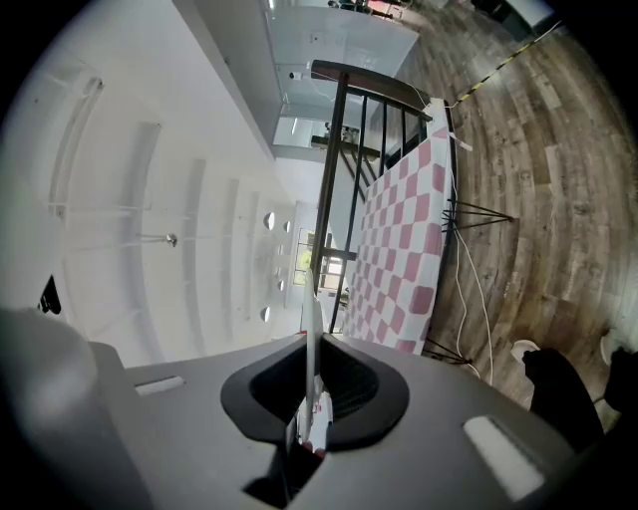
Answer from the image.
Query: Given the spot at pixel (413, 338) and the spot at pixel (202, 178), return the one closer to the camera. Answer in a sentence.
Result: Measured from the camera, the closer of the spot at pixel (413, 338) and the spot at pixel (202, 178) is the spot at pixel (413, 338).
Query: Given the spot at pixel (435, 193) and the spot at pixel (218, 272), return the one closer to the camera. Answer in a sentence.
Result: Measured from the camera, the closer of the spot at pixel (435, 193) and the spot at pixel (218, 272) is the spot at pixel (435, 193).
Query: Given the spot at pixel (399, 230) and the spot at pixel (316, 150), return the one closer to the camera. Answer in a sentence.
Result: Measured from the camera, the closer of the spot at pixel (399, 230) and the spot at pixel (316, 150) is the spot at pixel (399, 230).
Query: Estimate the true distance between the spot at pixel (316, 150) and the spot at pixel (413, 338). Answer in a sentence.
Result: A string stretched from the spot at pixel (316, 150) to the spot at pixel (413, 338) would measure 396.2 centimeters.
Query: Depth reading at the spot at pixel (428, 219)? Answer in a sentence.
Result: The spot at pixel (428, 219) sits 35.8 centimeters from the camera.
